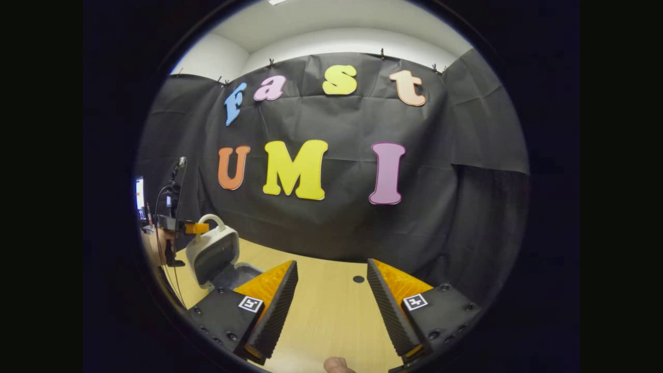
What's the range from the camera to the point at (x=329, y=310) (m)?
0.533
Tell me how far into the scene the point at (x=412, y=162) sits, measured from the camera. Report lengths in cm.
75.6
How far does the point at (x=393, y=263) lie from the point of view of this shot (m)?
0.877
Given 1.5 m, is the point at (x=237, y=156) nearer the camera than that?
yep
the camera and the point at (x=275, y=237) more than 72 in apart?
nope
